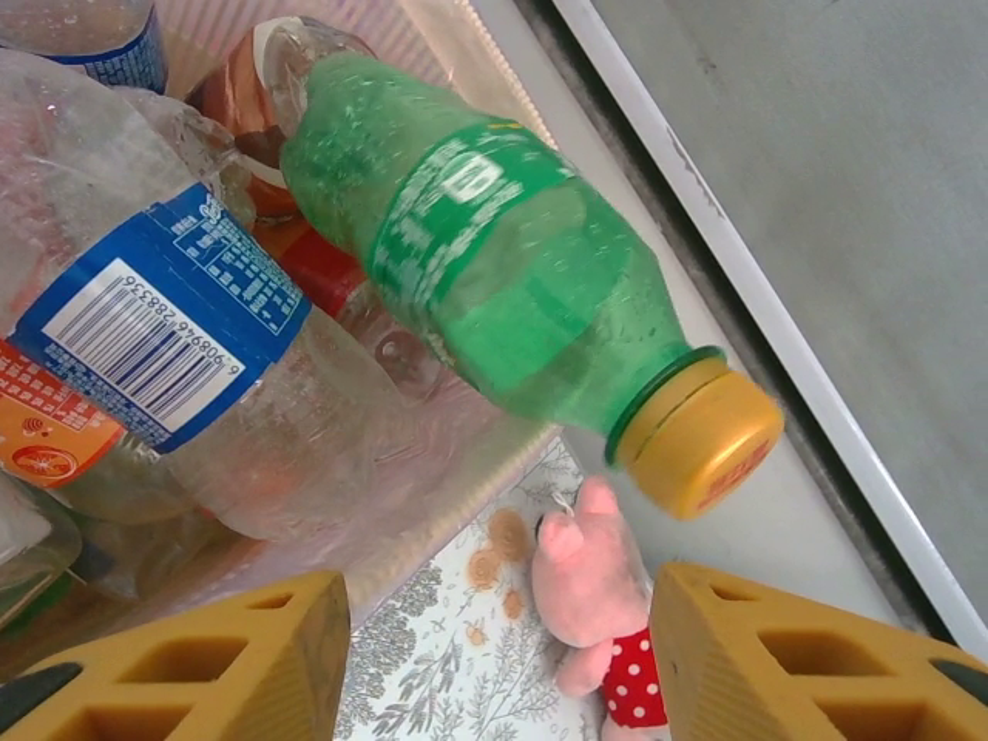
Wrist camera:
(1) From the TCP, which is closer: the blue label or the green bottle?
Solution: the green bottle
